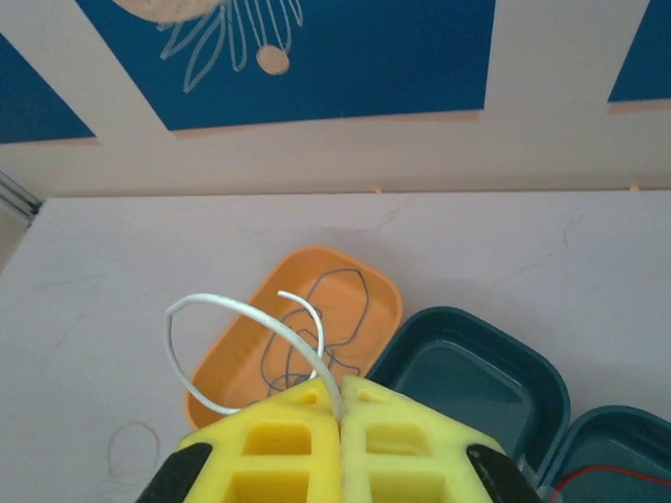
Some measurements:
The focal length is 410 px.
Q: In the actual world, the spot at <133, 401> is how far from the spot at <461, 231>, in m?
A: 0.468 m
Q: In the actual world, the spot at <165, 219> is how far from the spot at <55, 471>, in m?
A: 0.365 m
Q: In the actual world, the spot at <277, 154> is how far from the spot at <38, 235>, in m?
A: 0.468 m
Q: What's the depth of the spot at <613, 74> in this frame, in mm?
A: 405 mm
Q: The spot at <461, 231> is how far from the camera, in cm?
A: 53.4 cm
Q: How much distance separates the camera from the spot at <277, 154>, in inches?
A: 22.8 in
